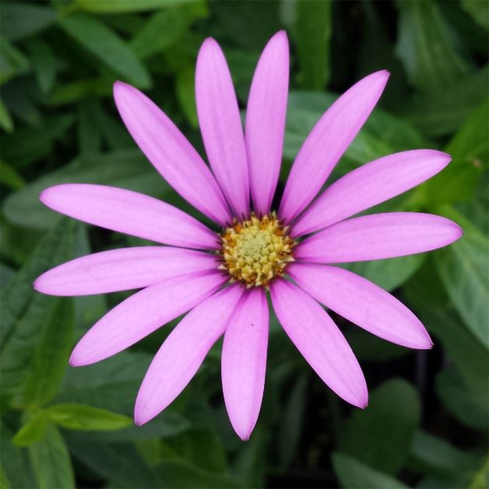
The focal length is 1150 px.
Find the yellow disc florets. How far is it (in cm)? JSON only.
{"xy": [256, 249], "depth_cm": 19.7}
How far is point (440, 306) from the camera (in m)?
0.222
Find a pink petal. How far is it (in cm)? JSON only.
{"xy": [266, 122], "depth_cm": 17.7}
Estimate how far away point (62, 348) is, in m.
0.181
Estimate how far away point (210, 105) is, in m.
0.177
